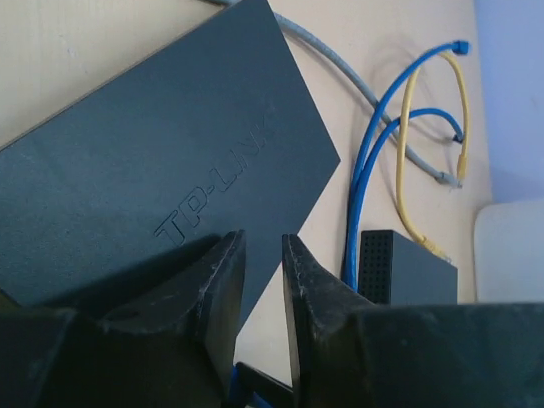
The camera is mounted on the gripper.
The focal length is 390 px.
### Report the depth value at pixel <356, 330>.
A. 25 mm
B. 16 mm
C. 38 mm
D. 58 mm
C

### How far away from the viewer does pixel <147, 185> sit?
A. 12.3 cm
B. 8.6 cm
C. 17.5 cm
A

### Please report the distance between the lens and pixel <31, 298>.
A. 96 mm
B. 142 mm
A

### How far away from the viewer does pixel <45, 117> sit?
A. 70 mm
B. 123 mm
B

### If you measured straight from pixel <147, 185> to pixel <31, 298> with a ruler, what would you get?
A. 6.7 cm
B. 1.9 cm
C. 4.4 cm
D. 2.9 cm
C

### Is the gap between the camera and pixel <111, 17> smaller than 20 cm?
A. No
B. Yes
B

